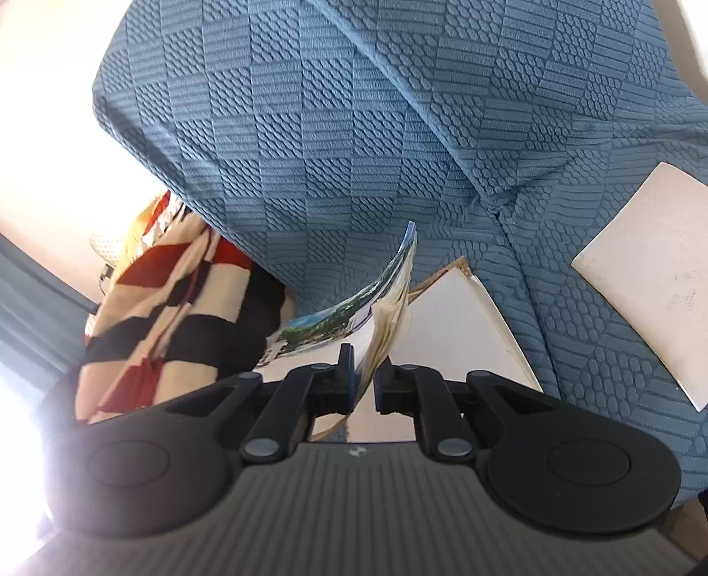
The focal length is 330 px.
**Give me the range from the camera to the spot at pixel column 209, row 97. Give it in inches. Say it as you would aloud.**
thirteen inches

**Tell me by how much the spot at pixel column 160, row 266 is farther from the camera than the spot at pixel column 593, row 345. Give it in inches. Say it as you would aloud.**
fourteen inches

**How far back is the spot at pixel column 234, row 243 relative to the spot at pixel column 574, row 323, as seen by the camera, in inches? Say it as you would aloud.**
ten inches

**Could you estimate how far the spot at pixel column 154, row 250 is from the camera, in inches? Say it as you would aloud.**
twenty-three inches

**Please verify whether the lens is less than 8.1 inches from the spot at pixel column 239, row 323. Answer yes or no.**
no

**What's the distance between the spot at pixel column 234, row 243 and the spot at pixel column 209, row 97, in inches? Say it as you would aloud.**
nine inches

